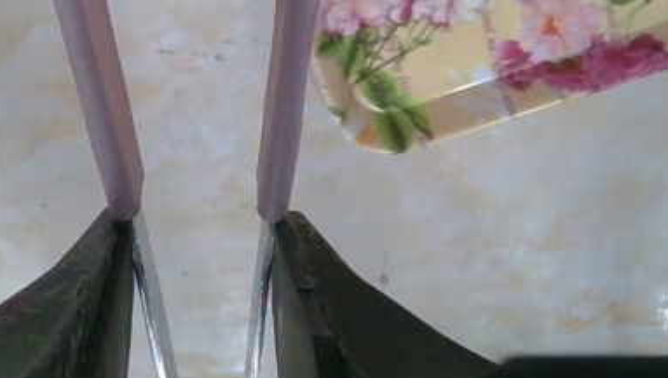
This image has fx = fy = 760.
Estimate how far from the lens the spot at pixel x=37, y=173 is. Round it. Close to 12 inches.
Can you tell me whether the spot at pixel x=457, y=35 or the spot at pixel x=489, y=267 is closer to the camera? The spot at pixel x=457, y=35 is closer to the camera.
Distance of the spot at pixel x=37, y=173 relative to the spot at pixel x=398, y=129? Round it. approx 6 inches
What is the distance between the spot at pixel x=457, y=35 and the spot at pixel x=524, y=171, measured point to point? Round it. Roughly 3 inches in a straight line.
